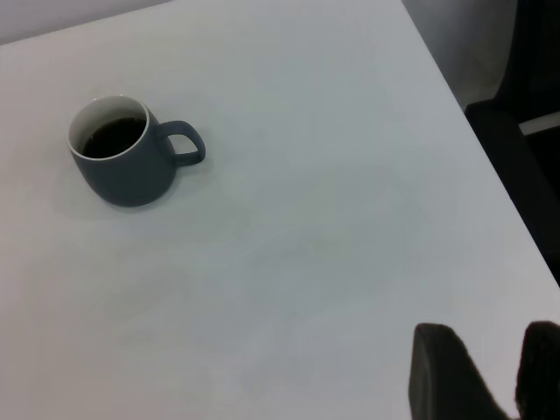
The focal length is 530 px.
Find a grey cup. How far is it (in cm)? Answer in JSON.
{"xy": [131, 171], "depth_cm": 51.5}
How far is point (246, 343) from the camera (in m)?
0.481
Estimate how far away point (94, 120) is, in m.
0.545
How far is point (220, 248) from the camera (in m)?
0.531
